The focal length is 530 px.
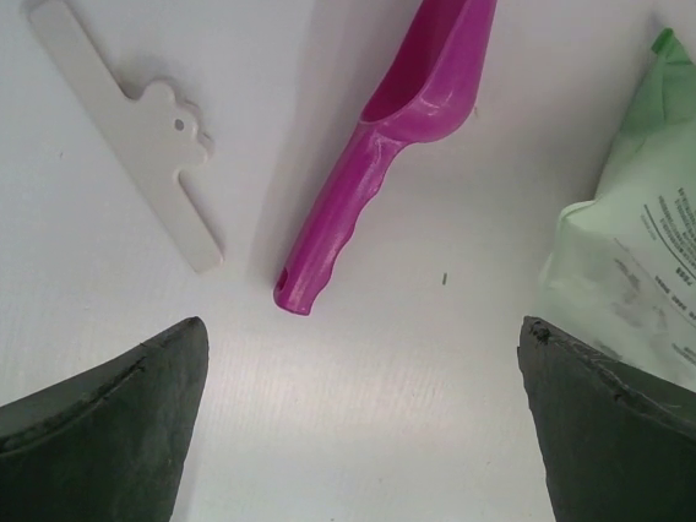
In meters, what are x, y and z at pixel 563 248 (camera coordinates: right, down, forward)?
(0.131, -0.008, 0.315)

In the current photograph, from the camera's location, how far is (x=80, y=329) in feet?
0.960

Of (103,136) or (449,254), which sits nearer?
(103,136)

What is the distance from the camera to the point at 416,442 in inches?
14.39

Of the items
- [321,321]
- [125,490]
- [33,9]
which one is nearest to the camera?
[125,490]

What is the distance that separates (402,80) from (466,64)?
36mm

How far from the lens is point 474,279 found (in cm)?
34.8

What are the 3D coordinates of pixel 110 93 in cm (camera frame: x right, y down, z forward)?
(-11.7, -8.3, 26.4)

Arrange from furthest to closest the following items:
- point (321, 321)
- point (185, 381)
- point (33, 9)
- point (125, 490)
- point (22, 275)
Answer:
point (321, 321) → point (22, 275) → point (33, 9) → point (185, 381) → point (125, 490)

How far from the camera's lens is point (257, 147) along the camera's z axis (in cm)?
29.5

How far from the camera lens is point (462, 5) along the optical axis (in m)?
0.246

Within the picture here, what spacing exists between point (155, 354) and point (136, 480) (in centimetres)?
2.5

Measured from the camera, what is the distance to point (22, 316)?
0.932 ft

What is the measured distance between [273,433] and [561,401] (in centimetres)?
25.4

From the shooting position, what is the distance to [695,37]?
349 mm

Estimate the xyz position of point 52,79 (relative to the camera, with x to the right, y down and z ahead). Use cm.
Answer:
(-14.5, -8.9, 26.3)

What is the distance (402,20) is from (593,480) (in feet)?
0.885

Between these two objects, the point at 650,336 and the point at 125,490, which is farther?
the point at 650,336

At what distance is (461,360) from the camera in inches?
14.16

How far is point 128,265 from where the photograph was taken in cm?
29.1

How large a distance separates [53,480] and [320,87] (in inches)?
10.04

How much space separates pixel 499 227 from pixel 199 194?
7.46 inches

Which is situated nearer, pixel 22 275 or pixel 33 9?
pixel 33 9
